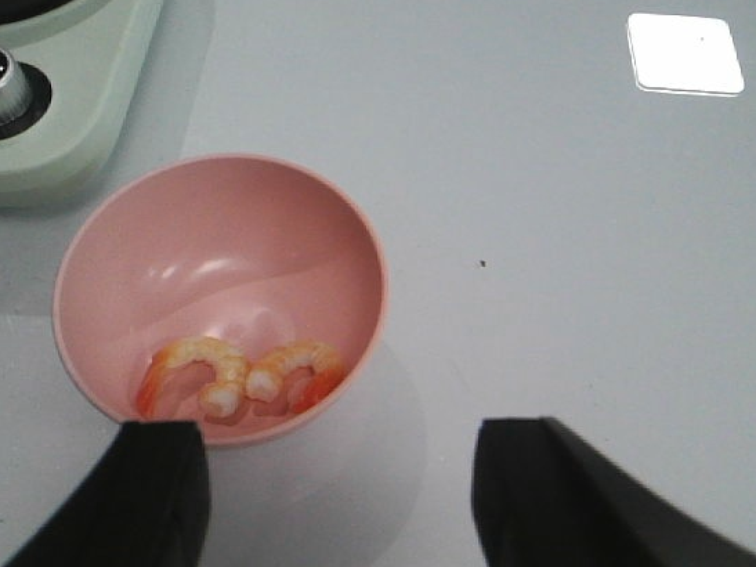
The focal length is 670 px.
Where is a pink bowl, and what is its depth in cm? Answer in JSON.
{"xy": [243, 251], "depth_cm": 33.2}
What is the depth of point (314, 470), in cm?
29.2
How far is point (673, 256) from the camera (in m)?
0.35
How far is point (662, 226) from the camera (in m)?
0.36
